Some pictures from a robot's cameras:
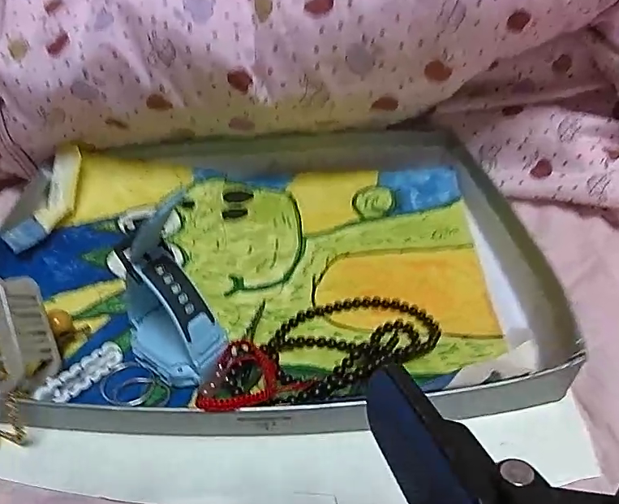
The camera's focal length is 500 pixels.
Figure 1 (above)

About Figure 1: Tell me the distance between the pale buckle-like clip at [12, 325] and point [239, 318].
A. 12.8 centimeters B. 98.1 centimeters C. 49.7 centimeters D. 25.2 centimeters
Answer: A
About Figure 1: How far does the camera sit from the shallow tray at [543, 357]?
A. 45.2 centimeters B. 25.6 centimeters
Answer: B
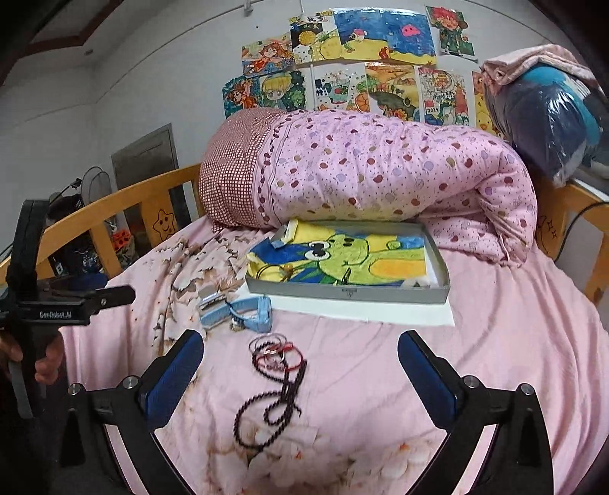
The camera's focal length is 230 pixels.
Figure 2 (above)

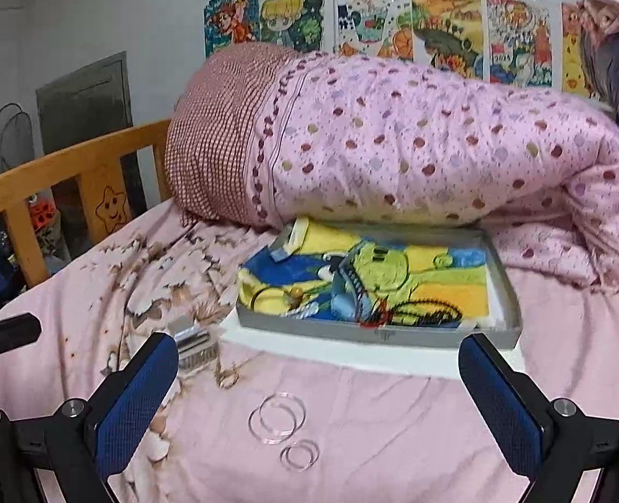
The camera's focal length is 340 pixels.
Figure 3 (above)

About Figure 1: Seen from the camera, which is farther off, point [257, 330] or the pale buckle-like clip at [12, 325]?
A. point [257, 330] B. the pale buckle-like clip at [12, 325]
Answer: A
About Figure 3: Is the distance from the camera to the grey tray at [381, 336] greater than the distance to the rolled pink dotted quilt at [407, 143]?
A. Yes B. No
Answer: B
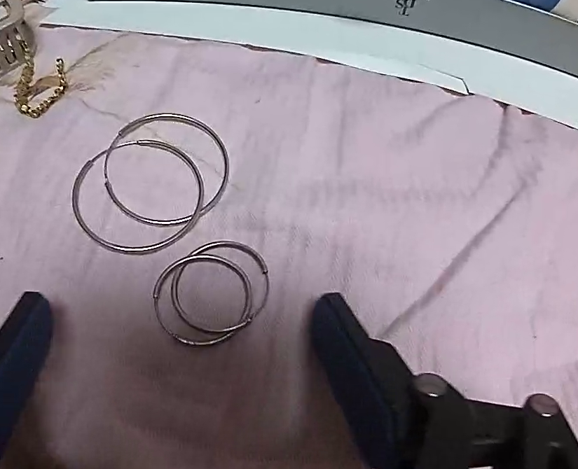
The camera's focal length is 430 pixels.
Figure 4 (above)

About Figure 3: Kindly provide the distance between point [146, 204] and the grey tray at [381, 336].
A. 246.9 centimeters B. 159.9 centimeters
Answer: B
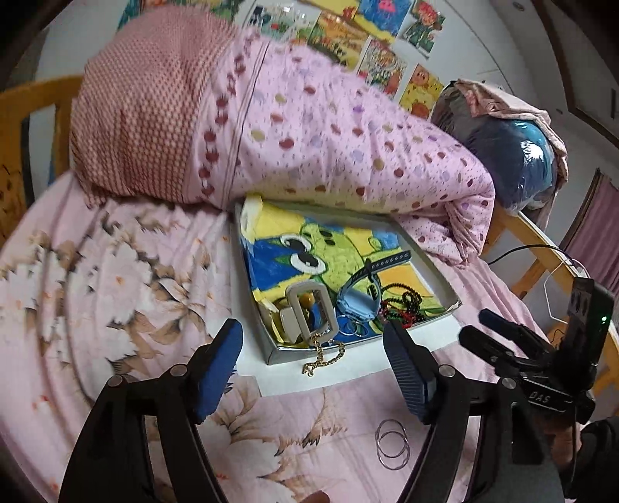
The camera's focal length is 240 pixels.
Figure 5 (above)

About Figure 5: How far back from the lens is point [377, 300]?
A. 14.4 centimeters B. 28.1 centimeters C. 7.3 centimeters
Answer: B
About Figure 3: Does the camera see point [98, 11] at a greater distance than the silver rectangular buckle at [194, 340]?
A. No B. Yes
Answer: B
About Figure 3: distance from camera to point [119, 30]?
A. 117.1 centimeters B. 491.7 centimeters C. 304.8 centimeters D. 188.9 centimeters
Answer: A
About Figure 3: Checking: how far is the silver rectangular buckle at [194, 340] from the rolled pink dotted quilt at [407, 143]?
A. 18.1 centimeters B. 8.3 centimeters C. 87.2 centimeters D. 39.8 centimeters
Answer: D
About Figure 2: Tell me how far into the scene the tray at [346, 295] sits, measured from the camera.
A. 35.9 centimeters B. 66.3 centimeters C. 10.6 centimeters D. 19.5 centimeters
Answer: A
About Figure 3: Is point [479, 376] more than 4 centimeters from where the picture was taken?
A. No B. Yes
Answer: B
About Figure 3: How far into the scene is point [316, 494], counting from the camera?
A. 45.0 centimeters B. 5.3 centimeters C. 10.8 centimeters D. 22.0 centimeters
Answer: D
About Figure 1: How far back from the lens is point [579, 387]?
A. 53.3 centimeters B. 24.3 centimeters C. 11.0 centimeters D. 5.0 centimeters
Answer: B
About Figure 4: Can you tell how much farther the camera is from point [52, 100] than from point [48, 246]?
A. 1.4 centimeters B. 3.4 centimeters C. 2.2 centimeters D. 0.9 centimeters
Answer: B
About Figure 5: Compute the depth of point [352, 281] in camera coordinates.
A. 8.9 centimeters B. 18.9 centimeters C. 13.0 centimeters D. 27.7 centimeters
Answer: D
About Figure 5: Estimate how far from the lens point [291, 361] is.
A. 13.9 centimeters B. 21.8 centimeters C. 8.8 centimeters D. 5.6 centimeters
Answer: B
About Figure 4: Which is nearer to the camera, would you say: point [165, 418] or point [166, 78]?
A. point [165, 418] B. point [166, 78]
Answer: A
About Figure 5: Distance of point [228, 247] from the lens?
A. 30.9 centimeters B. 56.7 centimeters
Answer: A
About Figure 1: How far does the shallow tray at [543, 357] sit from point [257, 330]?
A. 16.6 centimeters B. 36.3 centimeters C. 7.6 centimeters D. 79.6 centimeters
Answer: A
